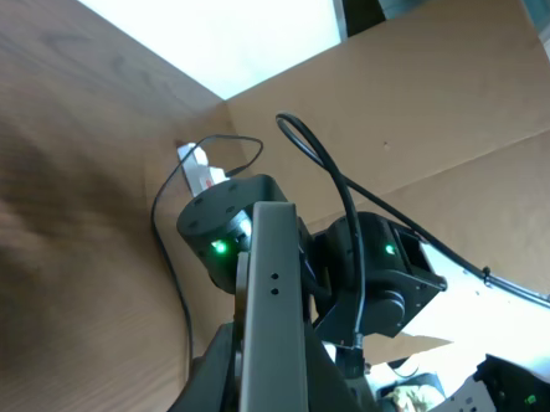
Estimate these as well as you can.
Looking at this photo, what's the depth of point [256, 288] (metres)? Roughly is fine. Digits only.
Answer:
0.09
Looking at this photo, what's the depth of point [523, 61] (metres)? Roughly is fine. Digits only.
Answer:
0.96
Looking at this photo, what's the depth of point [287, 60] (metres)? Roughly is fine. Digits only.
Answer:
1.06
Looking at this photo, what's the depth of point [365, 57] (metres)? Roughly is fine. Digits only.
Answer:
1.05
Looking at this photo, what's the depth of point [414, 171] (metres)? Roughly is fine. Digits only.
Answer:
1.00
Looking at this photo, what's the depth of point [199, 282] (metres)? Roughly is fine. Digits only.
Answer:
0.61
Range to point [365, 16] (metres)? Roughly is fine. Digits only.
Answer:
1.07
